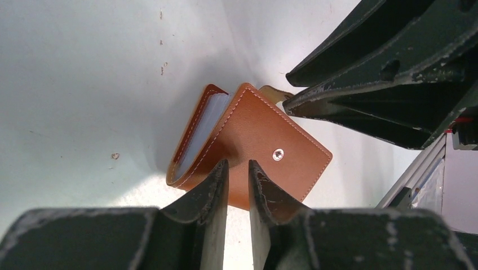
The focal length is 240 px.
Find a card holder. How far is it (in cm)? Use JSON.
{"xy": [239, 130], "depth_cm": 15.0}
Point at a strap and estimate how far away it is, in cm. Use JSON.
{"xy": [274, 95], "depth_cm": 18.0}
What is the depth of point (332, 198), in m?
0.287
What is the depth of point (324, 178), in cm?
26.9
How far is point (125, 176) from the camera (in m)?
0.142
